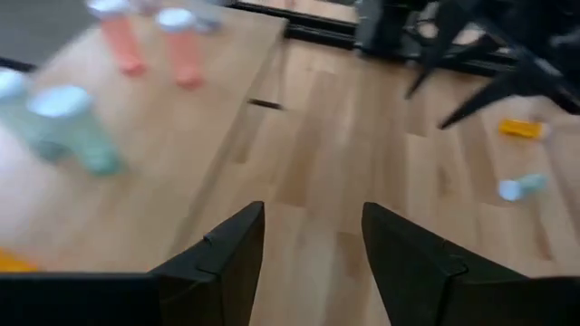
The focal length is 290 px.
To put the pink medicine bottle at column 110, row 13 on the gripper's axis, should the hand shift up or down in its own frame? Up.
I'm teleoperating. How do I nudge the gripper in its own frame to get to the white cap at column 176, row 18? 10.1 cm to the left, 8.6 cm up and 15.5 cm forward.
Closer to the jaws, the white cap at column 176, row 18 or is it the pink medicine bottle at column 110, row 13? The white cap.
